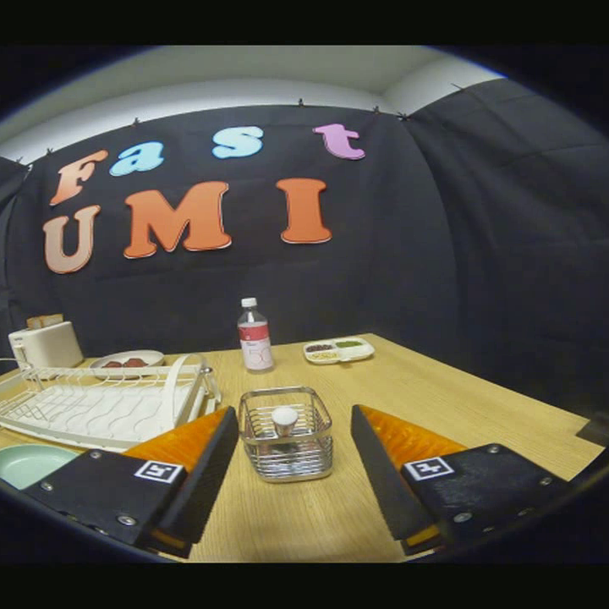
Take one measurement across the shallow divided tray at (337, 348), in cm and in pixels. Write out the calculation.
Physical span ≈ 16.1 cm
Edge pixels: (303, 354), (373, 347)
Apparent span = √((373 - 303)² + (354 - 347)²) = 70 px
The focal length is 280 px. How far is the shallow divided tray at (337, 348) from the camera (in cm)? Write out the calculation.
Distance = focal length · physical span / apparent span = 280 · 16.1 / 70 = 64.4 cm
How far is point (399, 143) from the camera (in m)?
0.768
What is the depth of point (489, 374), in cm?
71.2
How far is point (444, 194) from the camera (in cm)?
77.6
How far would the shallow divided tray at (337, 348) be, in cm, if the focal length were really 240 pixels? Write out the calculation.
Distance = focal length · physical span / apparent span = 240 · 16.1 / 70 = 55.2 cm
